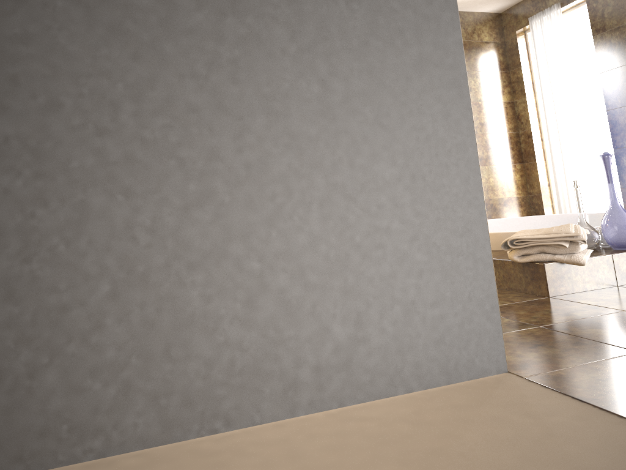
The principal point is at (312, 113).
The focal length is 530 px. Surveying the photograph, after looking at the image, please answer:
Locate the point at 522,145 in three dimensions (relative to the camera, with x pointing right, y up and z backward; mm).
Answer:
(2359, -360, -5953)

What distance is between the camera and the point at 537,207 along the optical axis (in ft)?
18.9

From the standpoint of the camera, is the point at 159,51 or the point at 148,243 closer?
the point at 148,243

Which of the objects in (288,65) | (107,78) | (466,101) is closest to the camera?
(107,78)

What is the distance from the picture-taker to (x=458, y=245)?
1.21 m

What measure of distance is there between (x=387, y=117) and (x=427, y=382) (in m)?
0.58

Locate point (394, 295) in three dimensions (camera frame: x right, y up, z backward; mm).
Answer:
(175, -394, -1140)

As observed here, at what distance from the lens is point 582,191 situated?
509cm

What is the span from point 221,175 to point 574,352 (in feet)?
3.15

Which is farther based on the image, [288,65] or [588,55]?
[588,55]

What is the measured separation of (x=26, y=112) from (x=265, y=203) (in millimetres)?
486

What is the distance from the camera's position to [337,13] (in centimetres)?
123

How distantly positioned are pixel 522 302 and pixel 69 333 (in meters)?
1.58

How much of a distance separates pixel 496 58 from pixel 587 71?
3.14 feet

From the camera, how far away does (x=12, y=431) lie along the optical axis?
2.91 ft

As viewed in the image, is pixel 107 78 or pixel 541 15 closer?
pixel 107 78

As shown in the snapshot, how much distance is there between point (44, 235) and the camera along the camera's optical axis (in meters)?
0.96

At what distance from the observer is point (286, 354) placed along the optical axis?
1047mm

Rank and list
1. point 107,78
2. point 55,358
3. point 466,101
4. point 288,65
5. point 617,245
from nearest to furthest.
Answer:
point 55,358
point 107,78
point 288,65
point 466,101
point 617,245

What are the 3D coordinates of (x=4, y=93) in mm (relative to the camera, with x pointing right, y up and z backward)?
(-574, 36, -983)

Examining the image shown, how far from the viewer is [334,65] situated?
120 cm

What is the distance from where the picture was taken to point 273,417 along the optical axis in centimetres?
102

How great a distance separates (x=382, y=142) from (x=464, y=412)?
21.8 inches
